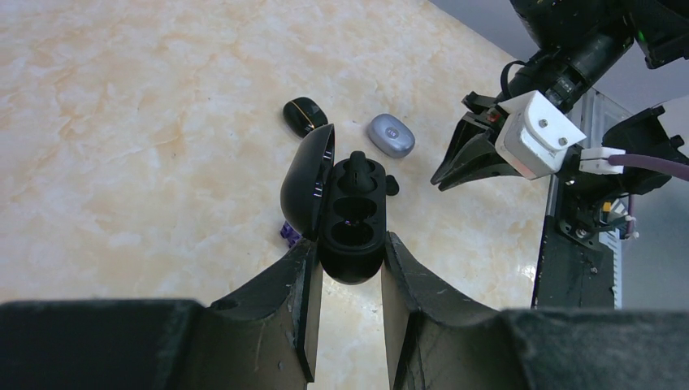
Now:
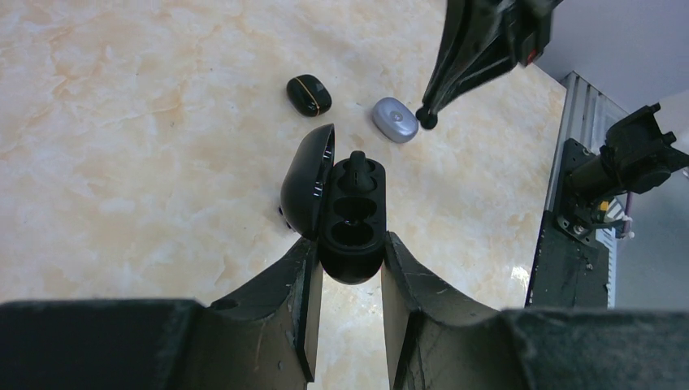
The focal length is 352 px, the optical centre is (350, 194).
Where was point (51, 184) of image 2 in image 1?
[61, 223]
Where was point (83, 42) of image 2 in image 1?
[85, 81]
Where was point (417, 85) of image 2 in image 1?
[412, 99]
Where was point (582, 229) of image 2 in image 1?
[584, 233]
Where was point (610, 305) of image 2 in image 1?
[617, 308]
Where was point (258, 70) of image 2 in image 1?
[255, 95]
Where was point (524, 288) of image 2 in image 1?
[528, 295]
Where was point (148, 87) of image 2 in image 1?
[149, 120]
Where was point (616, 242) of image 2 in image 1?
[620, 243]
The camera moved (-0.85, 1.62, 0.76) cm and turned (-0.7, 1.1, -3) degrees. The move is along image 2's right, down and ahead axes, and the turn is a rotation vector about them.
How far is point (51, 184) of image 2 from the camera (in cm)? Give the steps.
Match in image 1: (61, 223)
Lens distortion: small
Without the rotation = (61, 223) rotated by (0.7, -1.1, 3) degrees = (49, 204)
Parallax in y = 204 - 184 = 20 px
Pixels from centre = 204 - 194 = 10 px
Depth = (focal length · move down - pixels from centre · move ahead) / parallax = (352 · 1.62 - 10 · 0.76) / 20 = (570.24 - 7.6) / 20 = 562.64 / 20 = 28.1 cm
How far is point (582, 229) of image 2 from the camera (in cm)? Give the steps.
Match in image 1: (584, 233)
Lens distortion: small
Without the rotation = (584, 233) rotated by (0.7, -1.1, 3) degrees = (572, 240)
Parallax in y = 240 - 229 = 11 px
Pixels from centre = 240 - 194 = 46 px
Depth = (focal length · move down - pixels from centre · move ahead) / parallax = (352 · 1.62 - 46 · 0.76) / 11 = (570.24 - 34.96) / 11 = 535.28 / 11 = 48.7 cm
